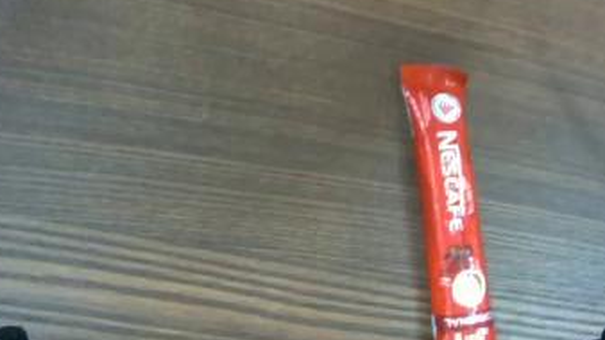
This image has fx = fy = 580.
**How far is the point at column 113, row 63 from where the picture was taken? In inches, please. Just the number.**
9.7

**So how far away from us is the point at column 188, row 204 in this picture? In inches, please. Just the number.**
9.7

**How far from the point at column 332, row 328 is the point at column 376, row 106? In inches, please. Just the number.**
4.1

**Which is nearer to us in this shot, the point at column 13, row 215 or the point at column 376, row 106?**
point at column 13, row 215

